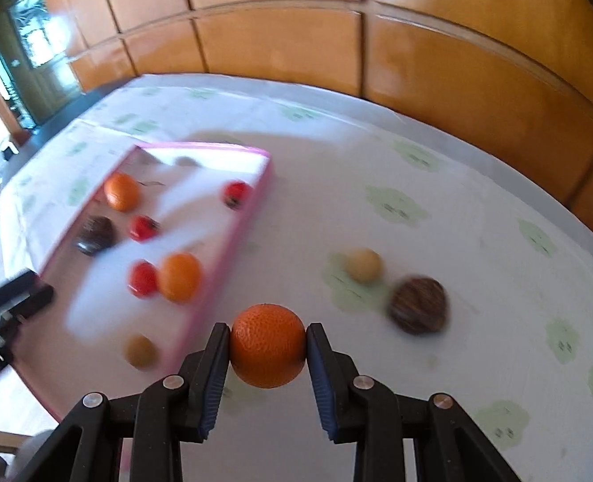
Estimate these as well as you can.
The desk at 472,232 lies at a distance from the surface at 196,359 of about 26.7 cm.
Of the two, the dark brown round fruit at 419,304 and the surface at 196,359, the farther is the dark brown round fruit at 419,304.
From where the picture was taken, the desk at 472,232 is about 23.6 cm away.
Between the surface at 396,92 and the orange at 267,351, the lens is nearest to the orange at 267,351.
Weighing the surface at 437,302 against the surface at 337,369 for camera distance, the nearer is the surface at 337,369.
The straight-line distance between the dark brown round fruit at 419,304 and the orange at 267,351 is 12.4 cm.
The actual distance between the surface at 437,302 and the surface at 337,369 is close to 12.8 cm.
